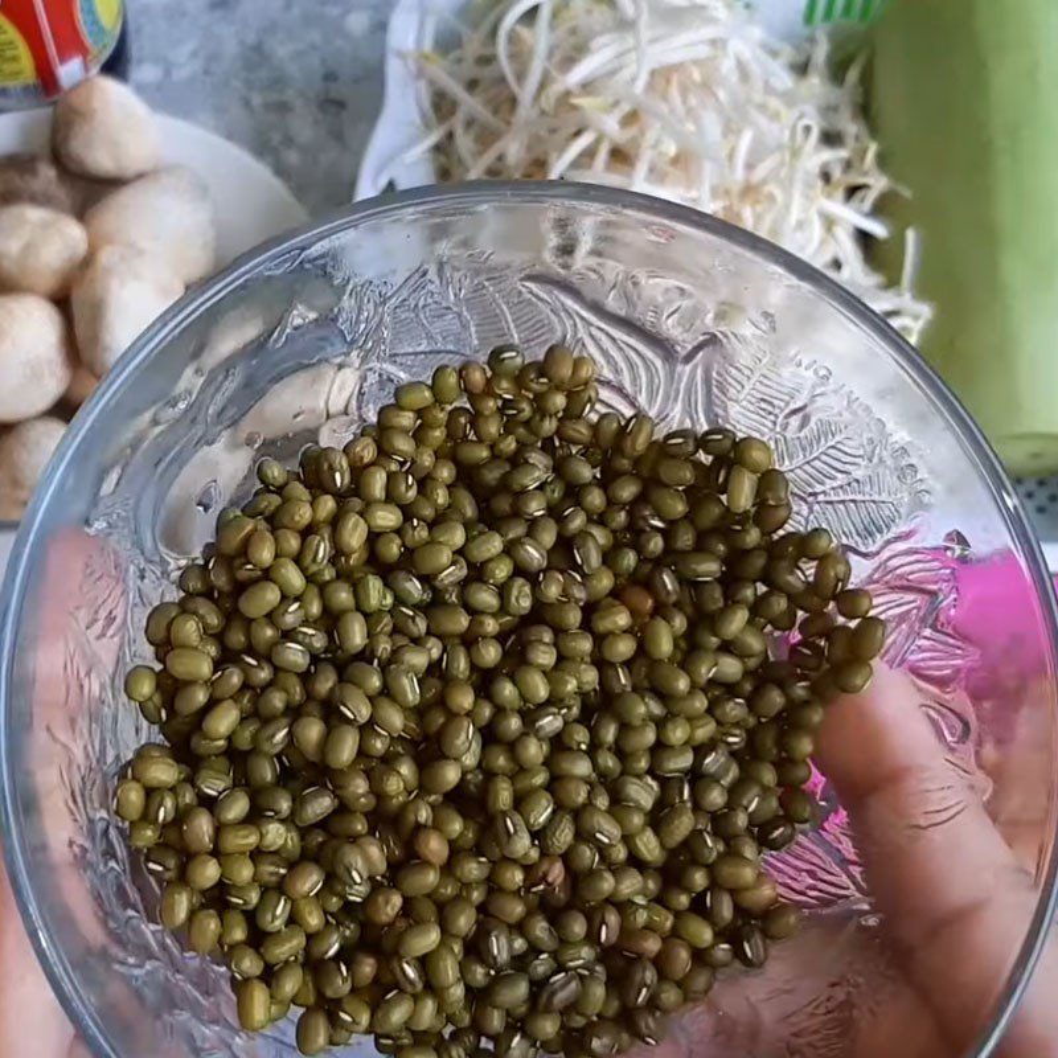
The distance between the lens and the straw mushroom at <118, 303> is 53.1 cm.
